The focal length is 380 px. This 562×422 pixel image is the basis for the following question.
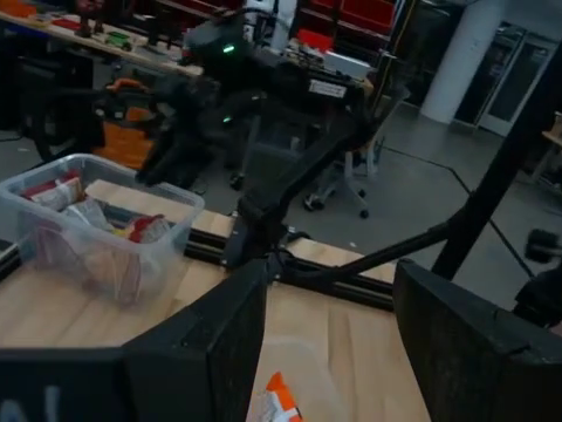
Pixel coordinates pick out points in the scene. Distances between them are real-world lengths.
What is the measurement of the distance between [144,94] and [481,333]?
8.807ft

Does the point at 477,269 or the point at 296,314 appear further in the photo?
the point at 477,269

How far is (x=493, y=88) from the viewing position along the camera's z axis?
5.66 m

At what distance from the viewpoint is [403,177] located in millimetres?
4151

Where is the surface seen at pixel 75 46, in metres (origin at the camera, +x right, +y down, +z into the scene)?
(-1.503, -1.206, 2.849)

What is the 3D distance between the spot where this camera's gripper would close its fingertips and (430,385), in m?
0.04

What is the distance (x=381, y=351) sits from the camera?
0.69 m

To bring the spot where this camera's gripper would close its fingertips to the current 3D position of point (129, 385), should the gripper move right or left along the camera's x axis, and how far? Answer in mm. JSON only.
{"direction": "left", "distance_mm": 31}

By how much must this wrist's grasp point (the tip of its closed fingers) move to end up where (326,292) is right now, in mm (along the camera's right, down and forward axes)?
(78, 149, 677)

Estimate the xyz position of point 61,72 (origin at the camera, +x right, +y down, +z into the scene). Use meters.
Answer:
(-1.499, -0.950, 2.664)

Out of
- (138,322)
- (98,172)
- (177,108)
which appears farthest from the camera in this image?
(98,172)

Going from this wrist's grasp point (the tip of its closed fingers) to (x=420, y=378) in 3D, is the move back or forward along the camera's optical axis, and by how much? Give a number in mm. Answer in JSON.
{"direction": "back", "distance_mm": 22}

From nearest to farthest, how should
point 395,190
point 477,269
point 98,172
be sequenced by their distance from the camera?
point 98,172, point 477,269, point 395,190

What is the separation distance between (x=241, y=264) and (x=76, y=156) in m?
0.36

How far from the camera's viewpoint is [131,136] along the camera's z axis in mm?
2461

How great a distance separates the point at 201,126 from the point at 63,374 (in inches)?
18.82

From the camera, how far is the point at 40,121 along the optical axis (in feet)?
8.41

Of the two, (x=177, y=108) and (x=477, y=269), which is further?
(x=477, y=269)

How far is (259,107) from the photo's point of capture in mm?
548

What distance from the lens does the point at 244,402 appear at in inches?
3.22

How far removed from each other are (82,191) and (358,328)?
0.56 meters

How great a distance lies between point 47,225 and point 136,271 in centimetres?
14.1

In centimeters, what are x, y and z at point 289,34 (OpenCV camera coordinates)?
(6.5, -126.2, 271.8)

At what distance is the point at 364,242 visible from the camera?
2715mm

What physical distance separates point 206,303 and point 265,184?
25.90 inches

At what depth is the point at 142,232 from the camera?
0.62 meters

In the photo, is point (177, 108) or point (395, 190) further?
point (395, 190)
